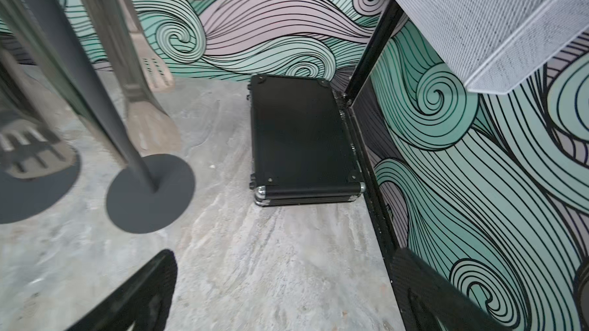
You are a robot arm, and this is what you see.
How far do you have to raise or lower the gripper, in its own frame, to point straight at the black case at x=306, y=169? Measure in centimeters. down 15.8 centimeters
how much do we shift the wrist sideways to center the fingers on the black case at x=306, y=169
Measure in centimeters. right 4.7 centimeters
